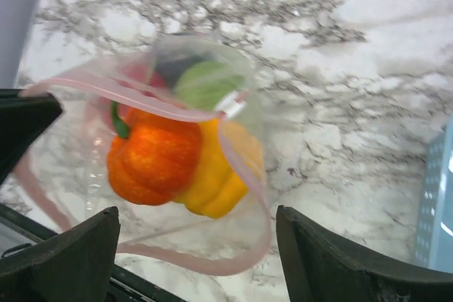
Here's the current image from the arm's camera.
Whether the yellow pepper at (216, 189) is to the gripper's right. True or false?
True.
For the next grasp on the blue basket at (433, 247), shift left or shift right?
right
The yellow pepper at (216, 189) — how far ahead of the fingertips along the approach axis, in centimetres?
6.4
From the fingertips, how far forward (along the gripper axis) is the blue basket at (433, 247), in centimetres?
2.8
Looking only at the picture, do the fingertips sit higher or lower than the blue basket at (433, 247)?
Higher.
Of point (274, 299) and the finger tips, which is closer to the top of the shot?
The finger tips.
